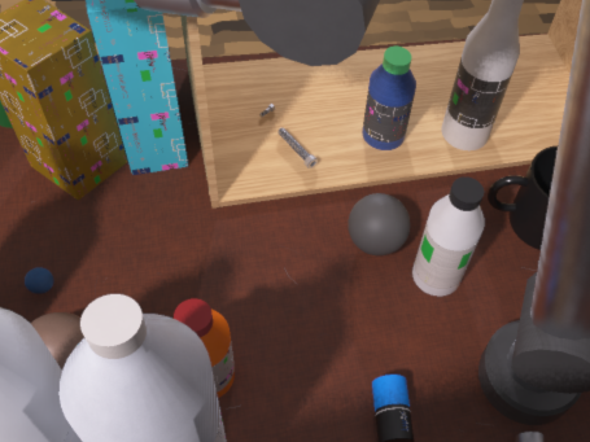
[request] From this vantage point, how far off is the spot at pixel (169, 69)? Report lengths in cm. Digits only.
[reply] 71.1
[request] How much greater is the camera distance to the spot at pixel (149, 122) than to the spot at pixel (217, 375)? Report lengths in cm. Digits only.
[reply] 12.7
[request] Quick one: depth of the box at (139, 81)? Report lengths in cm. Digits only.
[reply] 71.4
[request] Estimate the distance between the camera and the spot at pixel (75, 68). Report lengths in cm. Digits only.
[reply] 69.1
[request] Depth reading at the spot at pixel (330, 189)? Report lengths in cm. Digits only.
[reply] 81.6
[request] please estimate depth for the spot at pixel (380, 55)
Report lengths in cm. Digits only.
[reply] 93.9
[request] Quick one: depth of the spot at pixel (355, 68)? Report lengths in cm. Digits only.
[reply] 92.3
